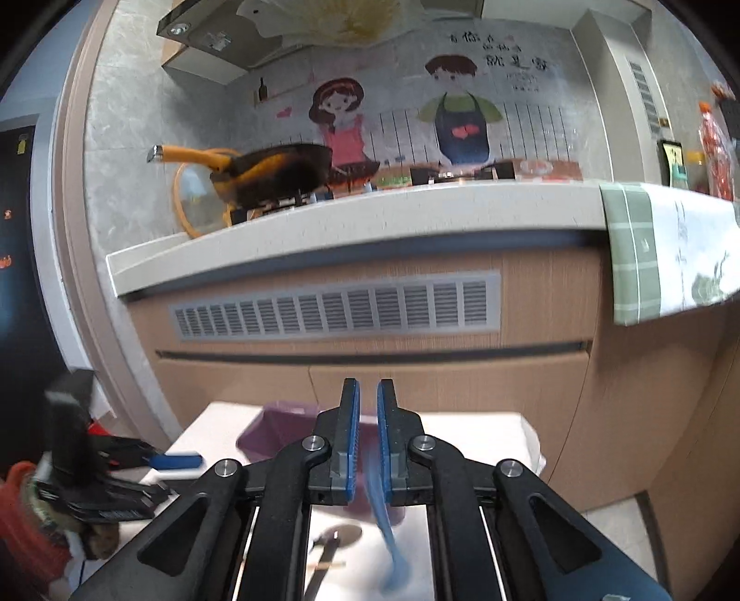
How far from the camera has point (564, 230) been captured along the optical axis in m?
0.281

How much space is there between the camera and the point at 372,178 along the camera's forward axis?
837 millimetres

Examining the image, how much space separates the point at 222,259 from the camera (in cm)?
37.7

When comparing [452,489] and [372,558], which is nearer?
[452,489]

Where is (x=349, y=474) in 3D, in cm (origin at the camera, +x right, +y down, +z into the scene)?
(-0.5, 4.6, 7.3)

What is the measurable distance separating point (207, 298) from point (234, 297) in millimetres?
66

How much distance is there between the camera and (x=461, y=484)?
6.4cm

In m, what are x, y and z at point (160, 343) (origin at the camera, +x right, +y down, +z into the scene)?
(-0.483, 0.068, 0.532)

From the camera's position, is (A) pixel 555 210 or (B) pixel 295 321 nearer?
(A) pixel 555 210

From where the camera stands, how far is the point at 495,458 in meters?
0.312

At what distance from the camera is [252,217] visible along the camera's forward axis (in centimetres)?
62.0

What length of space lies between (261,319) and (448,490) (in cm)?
41.4

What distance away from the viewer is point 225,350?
0.475 meters

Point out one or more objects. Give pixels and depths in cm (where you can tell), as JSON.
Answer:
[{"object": "blue spoon", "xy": [389, 532]}, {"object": "kitchen counter", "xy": [352, 222], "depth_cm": 31.7}, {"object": "round-headed utensil", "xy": [340, 536], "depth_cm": 23.9}, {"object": "frying pan", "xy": [273, 171], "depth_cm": 51.7}]

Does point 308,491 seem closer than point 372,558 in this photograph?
Yes

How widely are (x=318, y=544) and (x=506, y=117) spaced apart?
108.0 cm

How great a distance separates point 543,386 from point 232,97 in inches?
52.83

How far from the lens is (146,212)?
22.49 inches
